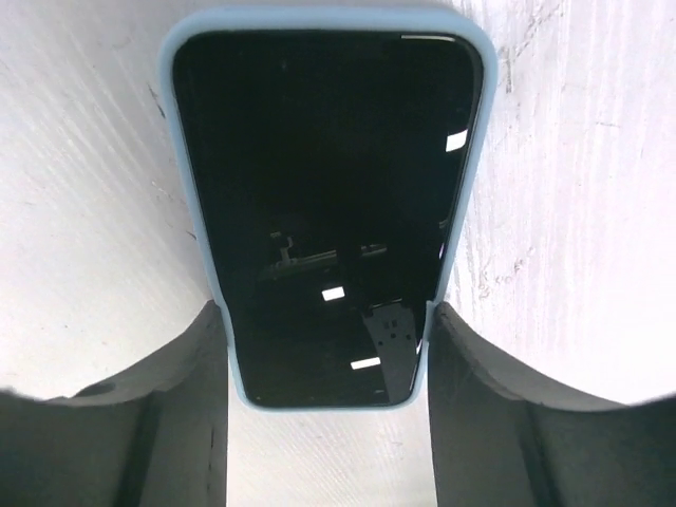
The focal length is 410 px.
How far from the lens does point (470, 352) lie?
0.300 ft

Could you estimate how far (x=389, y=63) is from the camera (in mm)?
87

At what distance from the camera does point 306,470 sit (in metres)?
0.244

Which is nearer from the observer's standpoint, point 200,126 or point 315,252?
point 200,126

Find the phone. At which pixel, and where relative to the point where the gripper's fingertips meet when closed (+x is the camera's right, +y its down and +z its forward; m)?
(327,190), offset (-0.001, -0.035, -0.044)

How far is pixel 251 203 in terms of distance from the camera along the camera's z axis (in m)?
0.108

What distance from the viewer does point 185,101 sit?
0.091 metres

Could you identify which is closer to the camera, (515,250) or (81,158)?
(81,158)

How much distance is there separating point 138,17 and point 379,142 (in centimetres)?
6.0

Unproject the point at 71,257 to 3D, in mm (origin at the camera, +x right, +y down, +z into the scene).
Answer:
(-89, -1, 135)

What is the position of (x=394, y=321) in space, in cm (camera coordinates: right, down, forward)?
(1.8, 2.0, 13.5)

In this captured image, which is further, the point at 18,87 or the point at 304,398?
the point at 304,398

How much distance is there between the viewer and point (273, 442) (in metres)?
0.217

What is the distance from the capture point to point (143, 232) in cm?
12.9

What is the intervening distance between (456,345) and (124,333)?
5.09 inches

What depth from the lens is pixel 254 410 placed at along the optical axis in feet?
0.324

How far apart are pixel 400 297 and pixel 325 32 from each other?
78 mm

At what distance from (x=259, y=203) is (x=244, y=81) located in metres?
0.030
